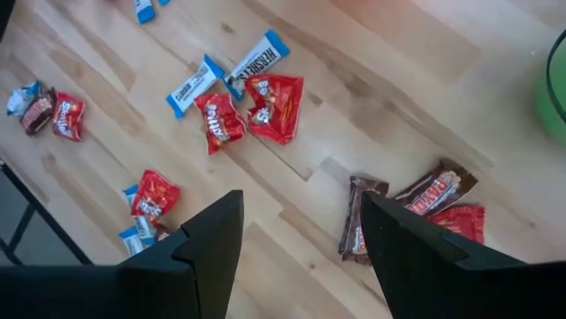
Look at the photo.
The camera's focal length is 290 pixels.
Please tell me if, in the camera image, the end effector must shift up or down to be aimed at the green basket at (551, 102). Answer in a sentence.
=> To be aimed dead at the green basket at (551, 102), I should move in my camera view up.
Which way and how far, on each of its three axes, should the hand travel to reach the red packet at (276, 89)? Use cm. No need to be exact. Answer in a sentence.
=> From the current fingertip position, the red packet at (276, 89) is reached by moving 2 centimetres to the left, 1 centimetre up and 24 centimetres forward.
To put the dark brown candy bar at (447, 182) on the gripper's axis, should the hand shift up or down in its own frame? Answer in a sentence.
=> In the gripper frame, the vertical direction toward the dark brown candy bar at (447, 182) is down.
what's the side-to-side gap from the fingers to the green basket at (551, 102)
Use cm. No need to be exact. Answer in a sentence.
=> Laterally, the green basket at (551, 102) lies away from the gripper tips by 21 centimetres to the right.
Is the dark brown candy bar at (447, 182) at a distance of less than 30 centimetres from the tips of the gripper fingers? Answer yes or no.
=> Yes.
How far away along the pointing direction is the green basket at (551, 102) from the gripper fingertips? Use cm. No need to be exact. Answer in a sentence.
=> Counting only the direction the gripper points, the green basket at (551, 102) is ahead of the jaw tips by 14 centimetres.
